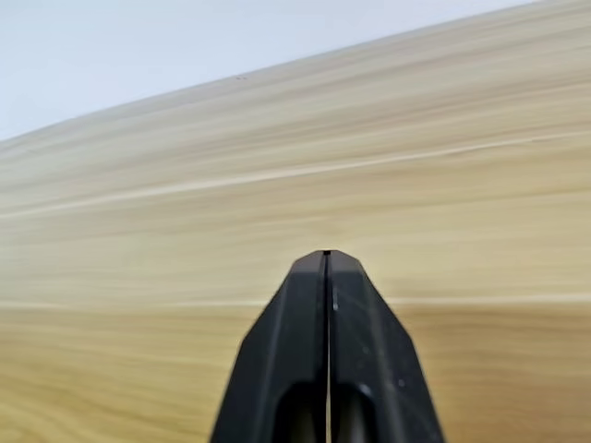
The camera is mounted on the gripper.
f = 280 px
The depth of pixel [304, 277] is 74 mm.
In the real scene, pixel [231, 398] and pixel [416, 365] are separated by 39 mm, point to point.
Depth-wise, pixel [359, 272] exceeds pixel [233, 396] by 22 mm.
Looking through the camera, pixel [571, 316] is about 105 mm away.
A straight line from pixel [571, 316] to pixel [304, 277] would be 108 mm long.
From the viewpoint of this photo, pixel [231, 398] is 55 mm away.
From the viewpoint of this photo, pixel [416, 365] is 61 mm away.
